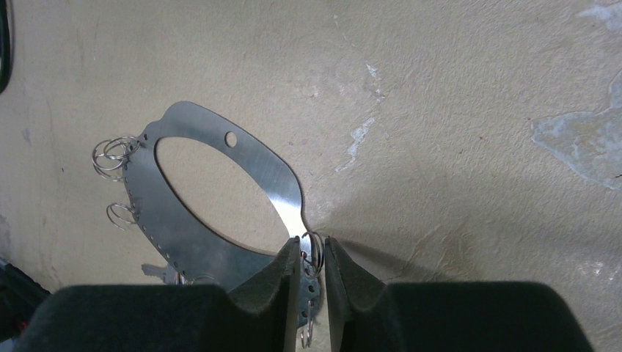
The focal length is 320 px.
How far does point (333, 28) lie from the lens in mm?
137

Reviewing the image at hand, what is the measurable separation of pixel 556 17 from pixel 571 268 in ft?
0.281

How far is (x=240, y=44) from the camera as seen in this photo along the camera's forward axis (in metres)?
0.161

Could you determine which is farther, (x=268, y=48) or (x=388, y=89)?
(x=268, y=48)

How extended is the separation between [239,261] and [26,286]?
0.349 metres

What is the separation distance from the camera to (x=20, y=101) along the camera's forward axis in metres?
0.290

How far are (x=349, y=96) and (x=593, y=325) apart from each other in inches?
4.97

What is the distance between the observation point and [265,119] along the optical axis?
163mm

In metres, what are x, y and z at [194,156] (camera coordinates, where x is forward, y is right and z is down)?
(0.195, -0.075, -0.015)

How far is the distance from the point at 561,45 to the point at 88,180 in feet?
1.036

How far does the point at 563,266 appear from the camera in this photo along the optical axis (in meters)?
0.114

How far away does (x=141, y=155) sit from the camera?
0.219 m

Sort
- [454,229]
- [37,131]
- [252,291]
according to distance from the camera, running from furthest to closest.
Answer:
[37,131] > [454,229] > [252,291]

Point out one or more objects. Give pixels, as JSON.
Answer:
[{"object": "keyring", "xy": [184, 234]}]

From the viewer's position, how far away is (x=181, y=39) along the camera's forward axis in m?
0.180

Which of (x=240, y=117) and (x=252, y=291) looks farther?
(x=240, y=117)

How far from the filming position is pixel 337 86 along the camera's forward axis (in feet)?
0.464

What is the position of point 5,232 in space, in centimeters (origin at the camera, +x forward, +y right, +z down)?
(38.1, -37.6, 6.3)
